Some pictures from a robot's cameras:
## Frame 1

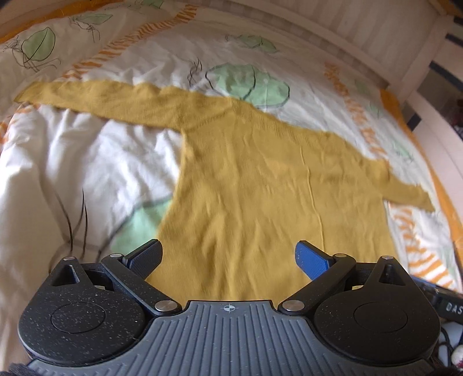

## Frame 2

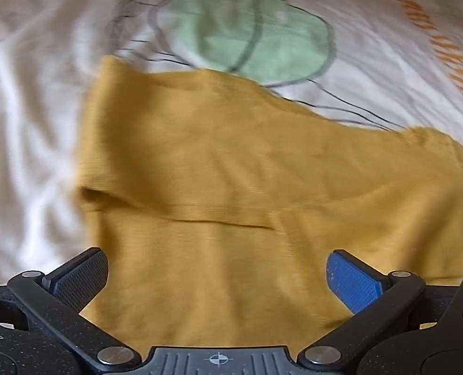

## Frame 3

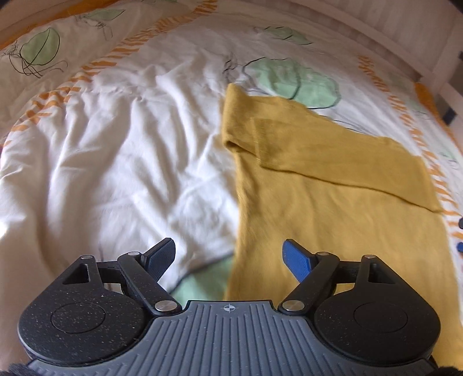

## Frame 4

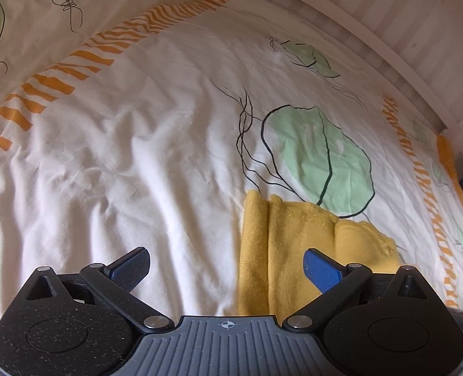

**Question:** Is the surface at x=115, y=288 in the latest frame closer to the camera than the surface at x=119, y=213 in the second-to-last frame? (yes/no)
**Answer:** yes

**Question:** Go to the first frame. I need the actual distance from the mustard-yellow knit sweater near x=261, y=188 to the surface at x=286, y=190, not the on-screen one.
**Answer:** 4.2 centimeters

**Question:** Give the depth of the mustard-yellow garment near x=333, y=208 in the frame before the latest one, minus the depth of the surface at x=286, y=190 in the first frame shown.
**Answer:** -8.8 centimeters

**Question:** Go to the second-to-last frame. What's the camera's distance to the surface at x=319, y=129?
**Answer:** 29.6 centimeters

